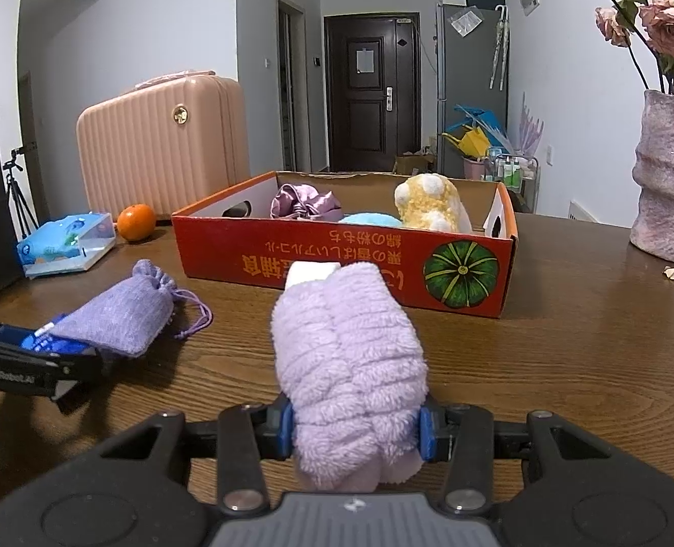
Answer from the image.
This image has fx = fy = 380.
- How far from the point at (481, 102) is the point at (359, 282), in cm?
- 297.1 cm
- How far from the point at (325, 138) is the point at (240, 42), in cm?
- 226.6 cm
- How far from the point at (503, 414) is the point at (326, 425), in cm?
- 14.5 cm
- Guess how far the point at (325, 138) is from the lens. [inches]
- 180.8 in
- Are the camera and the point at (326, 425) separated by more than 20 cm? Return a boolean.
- false
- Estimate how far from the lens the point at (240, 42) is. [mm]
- 2402 mm
